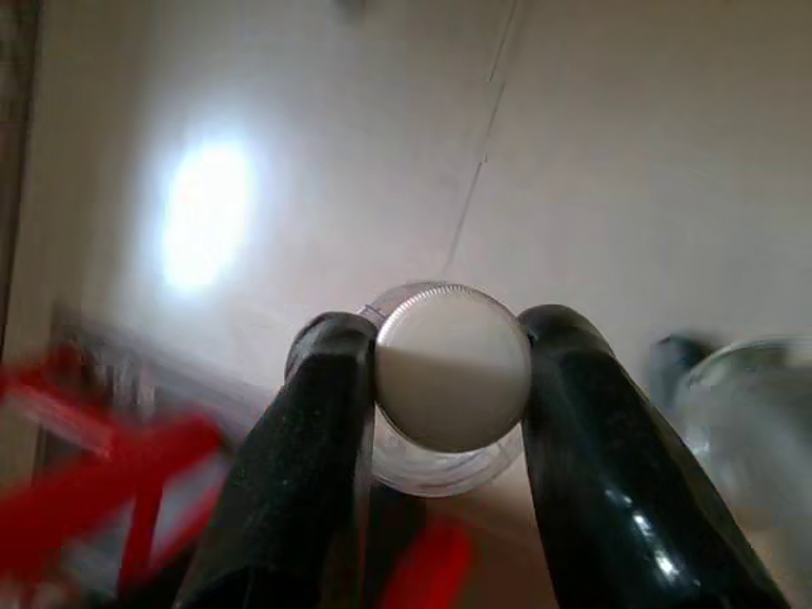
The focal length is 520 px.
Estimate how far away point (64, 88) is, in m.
0.882
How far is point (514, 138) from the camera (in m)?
0.619
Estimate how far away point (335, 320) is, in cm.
8.9
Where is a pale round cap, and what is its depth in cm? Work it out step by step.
Location: (452, 349)
Endpoints: (452, 286), (452, 451)
Span in the image = 451 − 286 = 165 px
True span ≈ 2.7 cm
Distance = focal length × true span ÷ span in the image = 520 × 2.7 ÷ 165 = 8.5 cm
